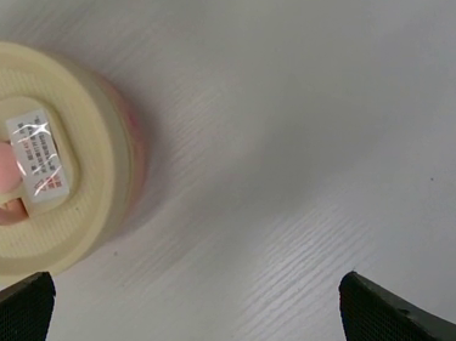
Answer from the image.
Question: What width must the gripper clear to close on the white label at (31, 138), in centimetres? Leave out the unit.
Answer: 1.9

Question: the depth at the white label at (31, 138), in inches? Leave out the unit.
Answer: 8.6

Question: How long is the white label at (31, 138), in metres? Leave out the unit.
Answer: 0.040

